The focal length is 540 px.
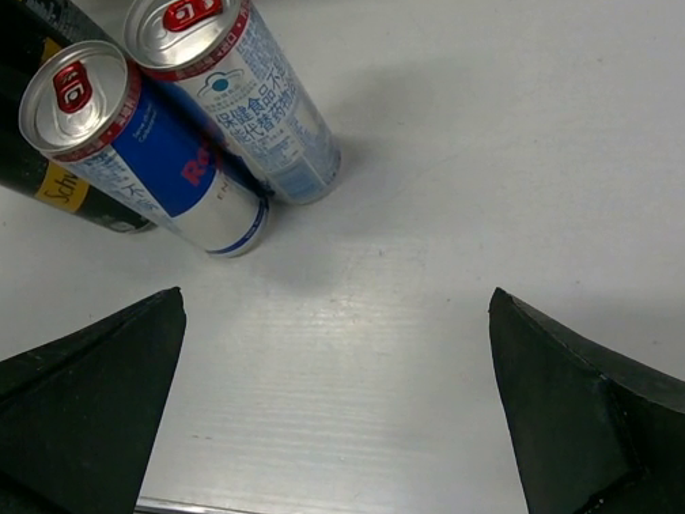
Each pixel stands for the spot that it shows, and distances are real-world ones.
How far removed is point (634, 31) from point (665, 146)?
0.072 meters

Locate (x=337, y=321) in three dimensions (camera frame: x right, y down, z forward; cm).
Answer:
(-0.2, 3.4, 28.9)

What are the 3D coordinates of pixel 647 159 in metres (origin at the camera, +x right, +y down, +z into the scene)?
(0.155, -0.049, 0.264)

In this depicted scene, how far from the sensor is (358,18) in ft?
1.140

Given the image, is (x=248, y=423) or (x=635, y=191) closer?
(x=635, y=191)

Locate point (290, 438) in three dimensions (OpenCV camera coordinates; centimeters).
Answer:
(-2.7, 9.3, 27.8)

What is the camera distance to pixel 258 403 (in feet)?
0.947

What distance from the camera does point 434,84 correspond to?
0.315m

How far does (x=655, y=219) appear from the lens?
25.4cm

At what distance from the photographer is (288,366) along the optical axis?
290 mm

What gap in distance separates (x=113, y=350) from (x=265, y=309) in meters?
0.196

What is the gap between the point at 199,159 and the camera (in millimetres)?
247

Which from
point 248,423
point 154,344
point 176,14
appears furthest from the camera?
point 248,423

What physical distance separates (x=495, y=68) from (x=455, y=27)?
4.0 cm

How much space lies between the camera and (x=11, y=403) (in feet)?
0.254

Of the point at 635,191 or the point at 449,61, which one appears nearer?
the point at 635,191

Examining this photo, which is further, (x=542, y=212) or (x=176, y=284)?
(x=176, y=284)

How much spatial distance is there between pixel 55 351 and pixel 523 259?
0.223 meters

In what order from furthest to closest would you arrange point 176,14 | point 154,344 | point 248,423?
point 248,423 > point 176,14 > point 154,344

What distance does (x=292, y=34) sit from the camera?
1.180ft

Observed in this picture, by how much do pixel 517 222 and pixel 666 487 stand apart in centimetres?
22.1

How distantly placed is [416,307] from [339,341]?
45mm

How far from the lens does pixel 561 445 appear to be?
0.098 m
